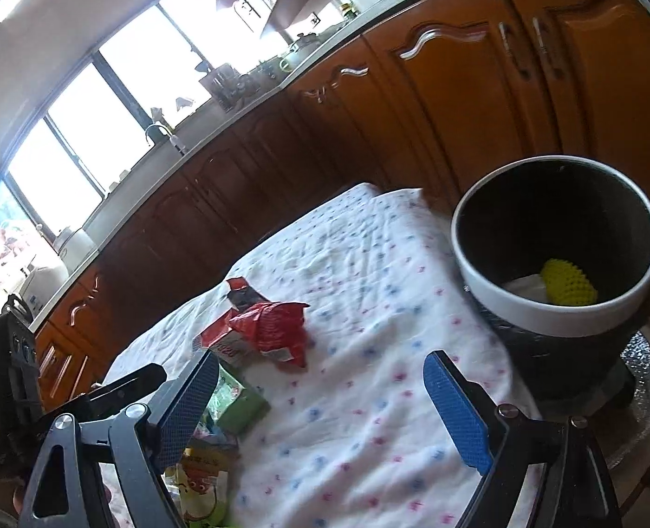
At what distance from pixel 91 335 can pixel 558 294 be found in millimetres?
1485

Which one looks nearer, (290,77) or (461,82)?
(461,82)

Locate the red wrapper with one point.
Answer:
(265, 326)

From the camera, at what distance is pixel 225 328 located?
0.294m

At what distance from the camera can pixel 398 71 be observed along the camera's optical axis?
0.618m

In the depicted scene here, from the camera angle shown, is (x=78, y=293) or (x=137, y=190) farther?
(x=137, y=190)

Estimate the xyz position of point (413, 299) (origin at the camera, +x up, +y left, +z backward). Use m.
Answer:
(-0.031, -0.077, -0.238)

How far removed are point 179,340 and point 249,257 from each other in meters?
0.285

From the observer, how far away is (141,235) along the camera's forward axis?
1398 millimetres

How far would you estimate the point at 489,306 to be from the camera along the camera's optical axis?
0.183 meters

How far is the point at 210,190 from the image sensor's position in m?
1.465

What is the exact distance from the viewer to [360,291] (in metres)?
0.293

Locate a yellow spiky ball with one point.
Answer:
[567, 289]

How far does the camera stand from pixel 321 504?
14.4cm

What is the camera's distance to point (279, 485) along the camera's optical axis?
17.3cm

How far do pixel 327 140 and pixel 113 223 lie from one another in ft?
5.733

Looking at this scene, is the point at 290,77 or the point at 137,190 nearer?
the point at 290,77

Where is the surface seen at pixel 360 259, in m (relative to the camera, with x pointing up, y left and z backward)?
(0.005, -0.042, -0.333)

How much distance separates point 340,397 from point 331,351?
1.91 inches
